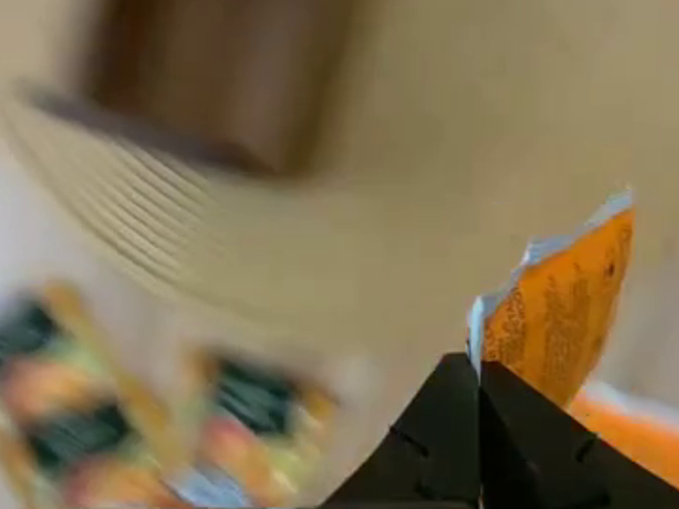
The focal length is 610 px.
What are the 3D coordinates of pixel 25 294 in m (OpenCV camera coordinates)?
(-0.136, 0.018, 0.288)

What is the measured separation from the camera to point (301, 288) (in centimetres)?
25.2

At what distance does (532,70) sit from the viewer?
219 mm

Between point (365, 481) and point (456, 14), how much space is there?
0.20 meters

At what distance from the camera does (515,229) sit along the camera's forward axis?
0.740ft

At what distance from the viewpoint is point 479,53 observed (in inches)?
8.80

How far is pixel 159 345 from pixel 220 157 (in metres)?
0.09

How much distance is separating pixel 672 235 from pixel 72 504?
0.929ft

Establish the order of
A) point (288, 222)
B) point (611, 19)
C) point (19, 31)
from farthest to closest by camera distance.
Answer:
point (19, 31)
point (288, 222)
point (611, 19)

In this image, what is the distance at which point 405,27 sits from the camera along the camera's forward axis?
0.23 m

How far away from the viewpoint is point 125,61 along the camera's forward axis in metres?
0.26

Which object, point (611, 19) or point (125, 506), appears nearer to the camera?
point (611, 19)

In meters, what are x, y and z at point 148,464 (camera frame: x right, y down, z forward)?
(-0.083, 0.092, 0.279)

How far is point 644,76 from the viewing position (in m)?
0.21

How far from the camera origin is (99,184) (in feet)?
0.89

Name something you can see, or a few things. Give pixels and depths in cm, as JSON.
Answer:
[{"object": "orange sachet", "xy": [558, 303], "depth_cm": 12.5}]

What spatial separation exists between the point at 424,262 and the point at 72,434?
0.18m

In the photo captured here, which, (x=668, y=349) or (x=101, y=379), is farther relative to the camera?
(x=101, y=379)
